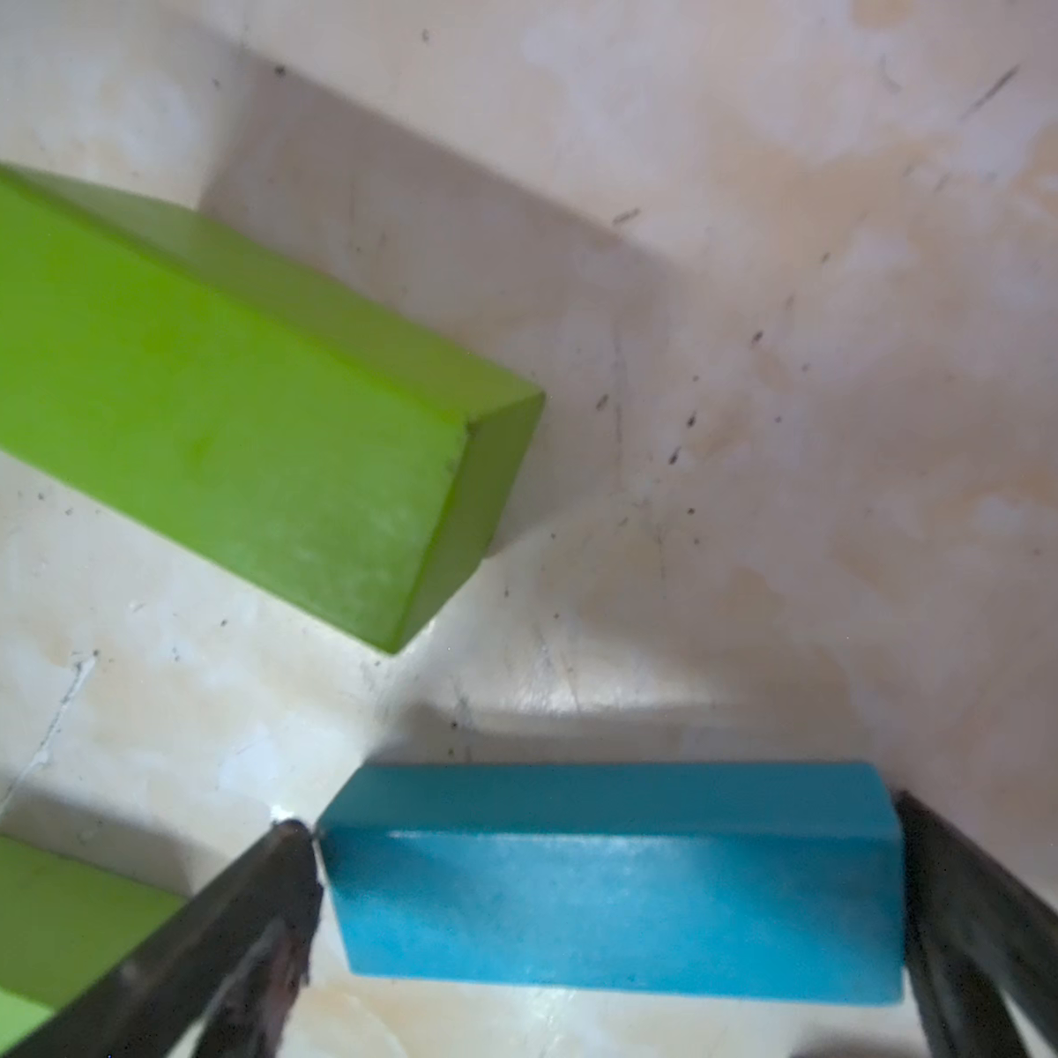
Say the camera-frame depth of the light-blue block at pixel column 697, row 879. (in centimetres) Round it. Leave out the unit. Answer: 9
